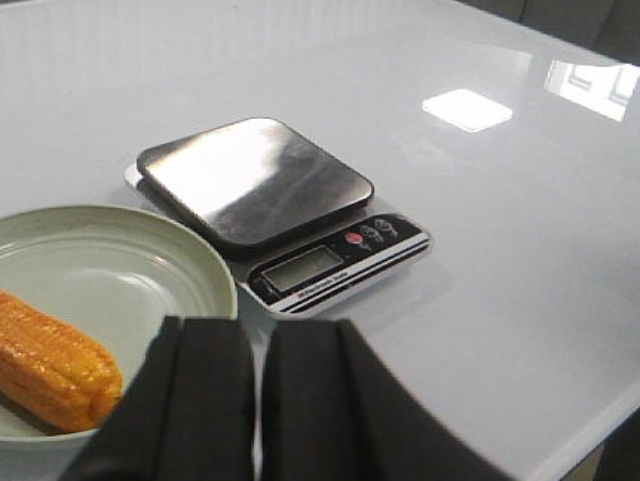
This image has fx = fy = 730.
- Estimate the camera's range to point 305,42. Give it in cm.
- 86.0 cm.
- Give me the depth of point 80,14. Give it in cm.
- 87.4 cm.
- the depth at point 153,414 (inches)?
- 3.3 in.
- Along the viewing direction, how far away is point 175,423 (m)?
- 0.085 m.
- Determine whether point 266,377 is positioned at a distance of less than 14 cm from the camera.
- Yes.
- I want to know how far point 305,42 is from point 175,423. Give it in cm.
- 81.7 cm.
